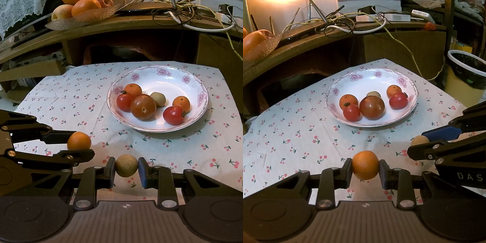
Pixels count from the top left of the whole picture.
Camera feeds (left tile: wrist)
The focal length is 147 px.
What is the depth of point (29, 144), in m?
0.259
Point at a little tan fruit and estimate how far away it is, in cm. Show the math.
Pixel: (126, 168)
Edges: (126, 154), (126, 177)
Apparent span = 177 - 154 = 23 px
Actual span: about 2.2 cm
Distance from the camera = focal length * actual span / apparent span = 147 * 2.2 / 23 = 14.1 cm
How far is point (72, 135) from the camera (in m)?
0.183
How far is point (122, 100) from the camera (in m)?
0.247
